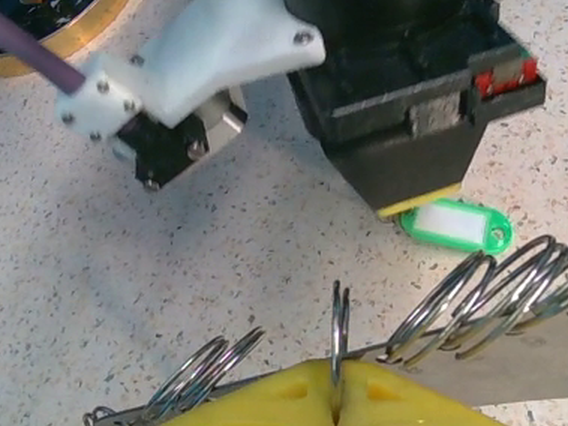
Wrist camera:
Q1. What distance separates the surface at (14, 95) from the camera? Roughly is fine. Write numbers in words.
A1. Forty-five centimetres.

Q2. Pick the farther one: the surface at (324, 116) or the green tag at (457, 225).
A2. The green tag at (457, 225).

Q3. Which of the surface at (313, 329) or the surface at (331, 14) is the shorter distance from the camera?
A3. The surface at (331, 14).

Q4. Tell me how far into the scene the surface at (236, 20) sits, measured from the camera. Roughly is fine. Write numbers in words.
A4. Eighteen centimetres.

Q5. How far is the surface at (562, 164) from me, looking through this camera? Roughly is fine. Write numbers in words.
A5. Twenty-five centimetres.

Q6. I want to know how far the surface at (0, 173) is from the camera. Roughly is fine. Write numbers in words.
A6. Forty centimetres.

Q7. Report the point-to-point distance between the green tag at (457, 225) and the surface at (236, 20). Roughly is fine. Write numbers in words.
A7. Thirteen centimetres.

